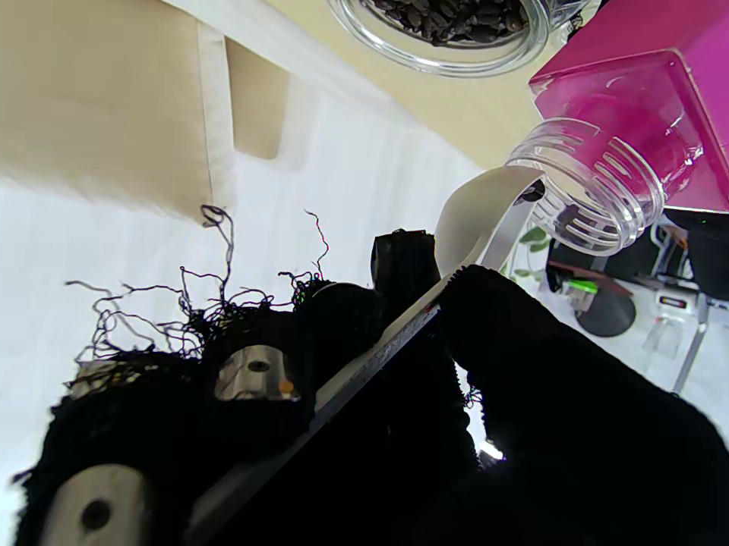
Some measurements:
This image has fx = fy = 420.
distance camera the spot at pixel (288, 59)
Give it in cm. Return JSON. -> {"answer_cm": 51.7}
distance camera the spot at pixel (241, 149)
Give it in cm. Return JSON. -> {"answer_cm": 48.9}
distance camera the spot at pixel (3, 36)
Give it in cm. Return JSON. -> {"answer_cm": 31.3}
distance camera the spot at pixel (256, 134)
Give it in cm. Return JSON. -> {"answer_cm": 50.0}
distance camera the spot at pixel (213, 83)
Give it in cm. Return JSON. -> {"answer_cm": 45.0}
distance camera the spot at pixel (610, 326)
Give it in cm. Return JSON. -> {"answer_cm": 277.0}
